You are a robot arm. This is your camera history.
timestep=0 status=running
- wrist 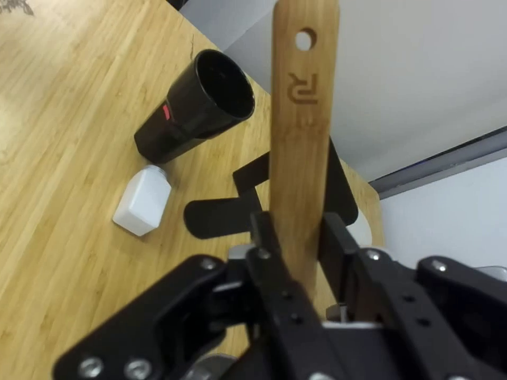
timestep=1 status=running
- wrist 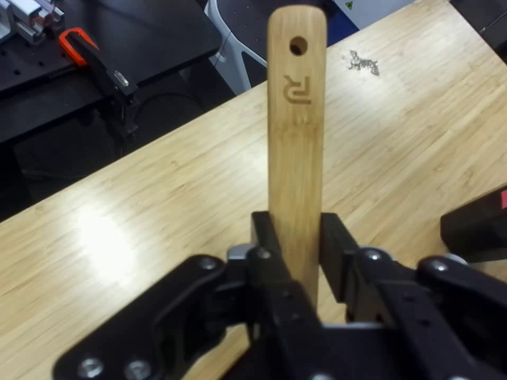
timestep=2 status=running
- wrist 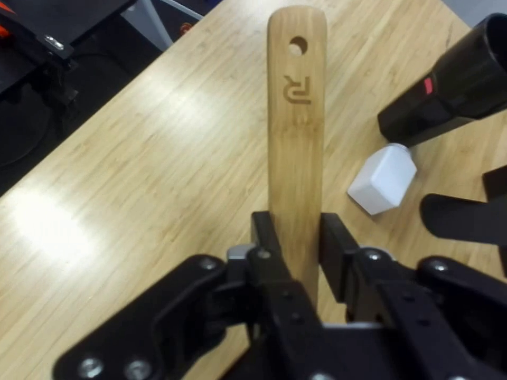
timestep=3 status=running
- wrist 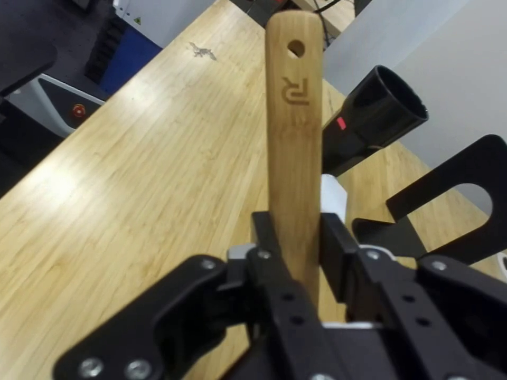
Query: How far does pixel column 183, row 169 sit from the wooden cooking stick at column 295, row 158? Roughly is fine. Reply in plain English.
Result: Roughly 20 cm.
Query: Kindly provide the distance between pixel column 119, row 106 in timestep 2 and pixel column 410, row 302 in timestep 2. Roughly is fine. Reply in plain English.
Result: About 27 cm, straight-line.
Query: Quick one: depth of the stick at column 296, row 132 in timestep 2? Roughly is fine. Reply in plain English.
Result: The camera is 16 cm from the stick at column 296, row 132 in timestep 2.
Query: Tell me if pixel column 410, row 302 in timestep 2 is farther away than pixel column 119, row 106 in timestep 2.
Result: No.
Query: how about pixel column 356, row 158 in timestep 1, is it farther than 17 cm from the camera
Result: Yes.
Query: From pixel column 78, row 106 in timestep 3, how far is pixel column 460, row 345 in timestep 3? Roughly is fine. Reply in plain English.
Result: approx 117 cm
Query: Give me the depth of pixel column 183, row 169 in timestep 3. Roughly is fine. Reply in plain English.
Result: About 34 cm from the camera.
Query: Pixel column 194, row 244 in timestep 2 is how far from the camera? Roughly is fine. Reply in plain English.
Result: Approximately 30 cm.
